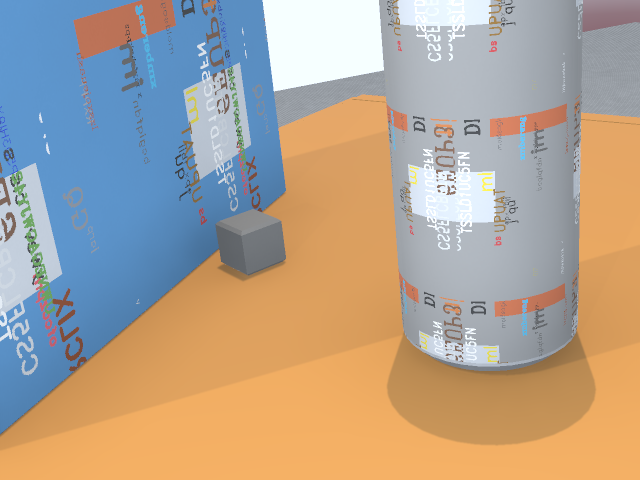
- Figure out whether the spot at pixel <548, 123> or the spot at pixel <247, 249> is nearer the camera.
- the spot at pixel <548, 123>
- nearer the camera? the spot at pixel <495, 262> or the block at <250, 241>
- the spot at pixel <495, 262>
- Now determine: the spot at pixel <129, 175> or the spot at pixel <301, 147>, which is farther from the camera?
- the spot at pixel <301, 147>
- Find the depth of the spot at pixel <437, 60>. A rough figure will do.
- 215 millimeters
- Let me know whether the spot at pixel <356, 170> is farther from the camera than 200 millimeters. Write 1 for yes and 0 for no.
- 1
